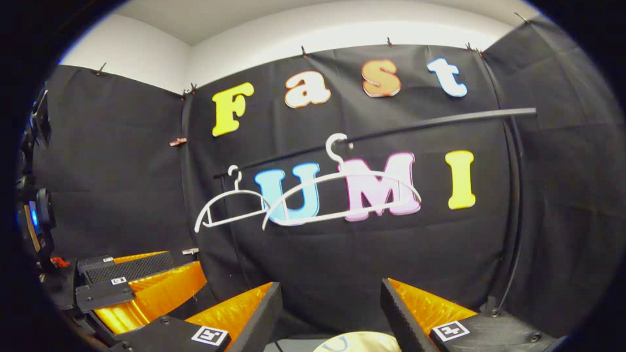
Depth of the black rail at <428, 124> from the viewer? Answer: about 32.1 cm
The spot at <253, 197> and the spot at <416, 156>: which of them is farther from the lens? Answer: the spot at <253, 197>
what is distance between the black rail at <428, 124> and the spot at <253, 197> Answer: about 83.8 cm
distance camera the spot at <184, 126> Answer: about 108.0 cm
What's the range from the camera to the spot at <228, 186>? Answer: about 95.6 cm
